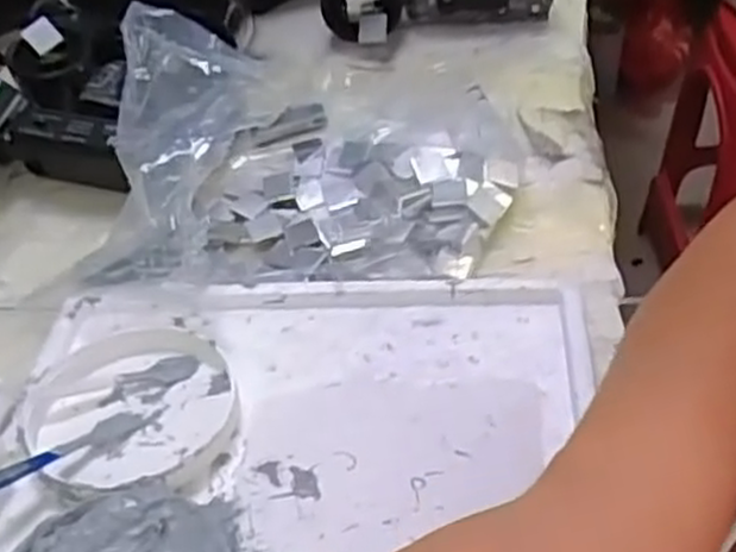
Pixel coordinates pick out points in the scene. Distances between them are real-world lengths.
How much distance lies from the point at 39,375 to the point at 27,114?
0.667ft

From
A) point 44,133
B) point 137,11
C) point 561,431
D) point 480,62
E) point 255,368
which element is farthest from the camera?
point 480,62

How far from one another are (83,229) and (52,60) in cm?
12.7

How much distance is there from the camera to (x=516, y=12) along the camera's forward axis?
2.188ft

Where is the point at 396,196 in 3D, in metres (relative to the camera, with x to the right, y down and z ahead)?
(0.017, -0.046, 0.532)

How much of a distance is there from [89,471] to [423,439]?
5.94 inches

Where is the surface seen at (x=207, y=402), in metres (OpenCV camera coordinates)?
(-0.077, 0.061, 0.434)

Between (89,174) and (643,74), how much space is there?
1.39m

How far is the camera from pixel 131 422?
431 millimetres

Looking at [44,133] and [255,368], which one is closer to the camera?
[255,368]

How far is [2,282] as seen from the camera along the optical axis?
0.55 metres

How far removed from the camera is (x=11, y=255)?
56.3 cm

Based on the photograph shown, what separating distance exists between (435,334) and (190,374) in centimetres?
12.4

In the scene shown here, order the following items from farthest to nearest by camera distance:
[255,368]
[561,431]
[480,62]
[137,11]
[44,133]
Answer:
[480,62] > [44,133] > [137,11] > [255,368] > [561,431]

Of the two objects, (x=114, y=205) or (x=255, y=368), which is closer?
(x=255, y=368)

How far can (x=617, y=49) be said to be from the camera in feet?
5.62

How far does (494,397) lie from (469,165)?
177 mm

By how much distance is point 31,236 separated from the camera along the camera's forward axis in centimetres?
58.0

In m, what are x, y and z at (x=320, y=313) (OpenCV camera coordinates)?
(-0.025, 0.020, 0.477)

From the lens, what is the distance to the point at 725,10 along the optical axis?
1.16 m

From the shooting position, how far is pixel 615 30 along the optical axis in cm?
167.1

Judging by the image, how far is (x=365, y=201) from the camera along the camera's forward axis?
1.772 ft
